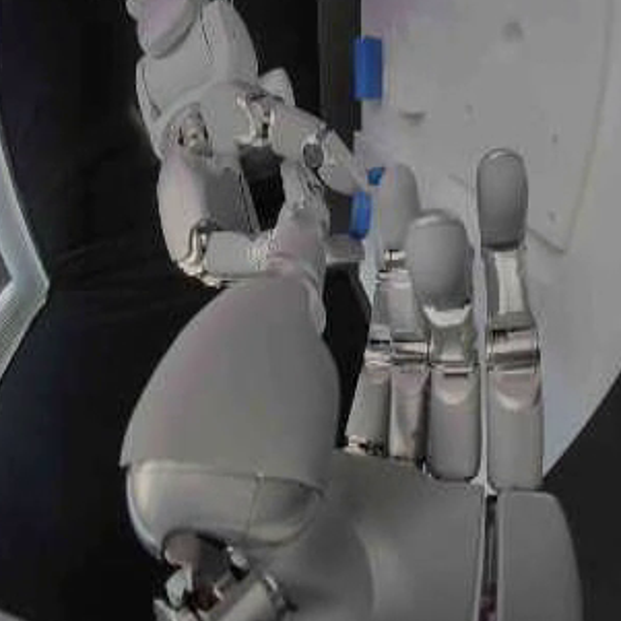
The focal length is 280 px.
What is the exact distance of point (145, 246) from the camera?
124.5cm

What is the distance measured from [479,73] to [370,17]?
211mm

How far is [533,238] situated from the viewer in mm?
121

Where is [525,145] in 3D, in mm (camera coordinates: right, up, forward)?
(111, 69, 108)

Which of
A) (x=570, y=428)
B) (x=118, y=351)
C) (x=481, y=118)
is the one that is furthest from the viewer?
(x=118, y=351)

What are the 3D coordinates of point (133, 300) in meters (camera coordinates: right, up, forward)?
(-0.828, 0.029, 1.162)

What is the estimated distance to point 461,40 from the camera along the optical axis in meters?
0.133

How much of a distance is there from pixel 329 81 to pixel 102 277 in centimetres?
138.5

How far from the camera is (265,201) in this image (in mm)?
1150

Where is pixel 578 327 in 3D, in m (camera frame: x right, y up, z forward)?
(0.133, -0.009, 0.099)

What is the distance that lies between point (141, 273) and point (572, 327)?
1533 mm

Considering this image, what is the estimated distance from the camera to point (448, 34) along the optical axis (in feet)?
0.469

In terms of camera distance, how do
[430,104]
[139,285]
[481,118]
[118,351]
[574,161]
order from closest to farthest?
[574,161] < [481,118] < [430,104] < [118,351] < [139,285]

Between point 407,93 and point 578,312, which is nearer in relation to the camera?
point 578,312

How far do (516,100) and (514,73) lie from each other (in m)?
0.012

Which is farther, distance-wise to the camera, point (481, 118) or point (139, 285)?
point (139, 285)

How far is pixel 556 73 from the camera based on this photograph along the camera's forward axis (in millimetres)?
78

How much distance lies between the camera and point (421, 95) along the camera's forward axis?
193 mm

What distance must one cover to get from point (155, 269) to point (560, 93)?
4.912ft

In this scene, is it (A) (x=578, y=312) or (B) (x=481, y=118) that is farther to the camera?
(B) (x=481, y=118)

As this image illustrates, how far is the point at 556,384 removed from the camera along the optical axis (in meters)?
0.116

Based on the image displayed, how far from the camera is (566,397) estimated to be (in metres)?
0.110

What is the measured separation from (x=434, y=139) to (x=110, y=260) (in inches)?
61.00
